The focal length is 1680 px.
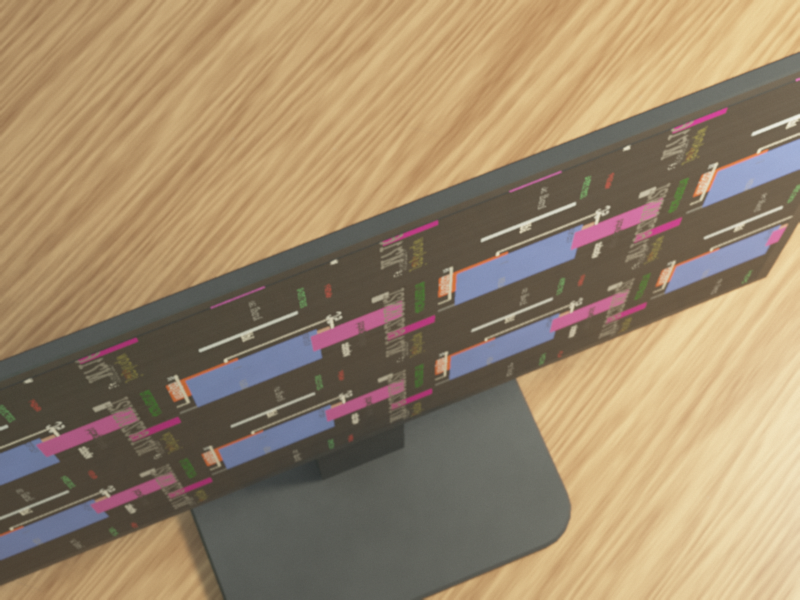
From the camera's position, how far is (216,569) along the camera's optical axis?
1025mm

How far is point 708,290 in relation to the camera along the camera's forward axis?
3.108 feet

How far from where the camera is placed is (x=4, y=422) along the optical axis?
0.681 metres

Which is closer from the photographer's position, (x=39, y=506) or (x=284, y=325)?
(x=284, y=325)

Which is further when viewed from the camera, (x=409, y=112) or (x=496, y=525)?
(x=409, y=112)

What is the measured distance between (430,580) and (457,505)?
49mm

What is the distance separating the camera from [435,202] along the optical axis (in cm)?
65.9

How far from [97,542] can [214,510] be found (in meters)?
0.129

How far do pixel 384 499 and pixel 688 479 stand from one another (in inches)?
7.50

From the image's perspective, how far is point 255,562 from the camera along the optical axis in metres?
1.027

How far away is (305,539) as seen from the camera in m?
1.031

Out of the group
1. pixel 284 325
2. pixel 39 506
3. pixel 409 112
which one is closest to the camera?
pixel 284 325

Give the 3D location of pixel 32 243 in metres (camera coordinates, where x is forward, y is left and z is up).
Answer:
(1.105, 0.241, 0.037)

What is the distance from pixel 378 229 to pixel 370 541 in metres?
0.414

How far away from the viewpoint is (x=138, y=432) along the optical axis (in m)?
0.765

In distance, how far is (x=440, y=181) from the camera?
43.94 inches

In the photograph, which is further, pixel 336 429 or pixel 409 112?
pixel 409 112

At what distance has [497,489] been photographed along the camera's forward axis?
104.0 centimetres

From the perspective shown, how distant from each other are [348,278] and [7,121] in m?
0.520

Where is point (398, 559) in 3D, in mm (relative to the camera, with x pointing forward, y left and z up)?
(1026, 1, -158)

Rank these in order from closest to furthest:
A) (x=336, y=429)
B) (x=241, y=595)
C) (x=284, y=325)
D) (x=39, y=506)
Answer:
(x=284, y=325)
(x=39, y=506)
(x=336, y=429)
(x=241, y=595)

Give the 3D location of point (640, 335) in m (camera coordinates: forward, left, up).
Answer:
(1.081, -0.154, -0.023)

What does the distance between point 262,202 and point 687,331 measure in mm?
290
